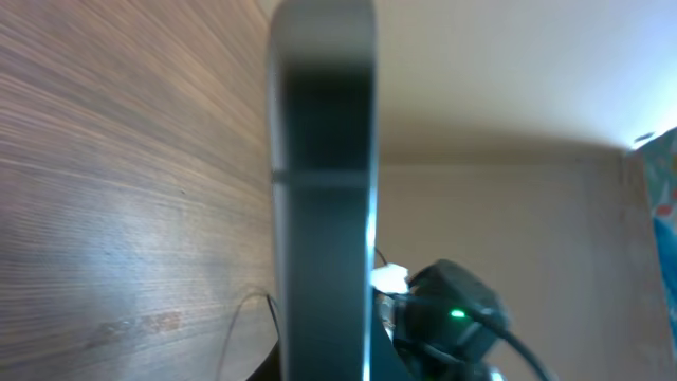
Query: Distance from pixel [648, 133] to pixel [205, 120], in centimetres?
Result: Approximately 97.3 centimetres.
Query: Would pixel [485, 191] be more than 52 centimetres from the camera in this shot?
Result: Yes.
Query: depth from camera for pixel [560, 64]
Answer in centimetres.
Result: Approximately 53.3 centimetres.
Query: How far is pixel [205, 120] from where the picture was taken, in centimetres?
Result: Approximately 34.4 centimetres.
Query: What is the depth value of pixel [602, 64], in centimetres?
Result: Approximately 52.9 centimetres.
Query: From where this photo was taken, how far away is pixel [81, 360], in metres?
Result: Approximately 0.221 metres.
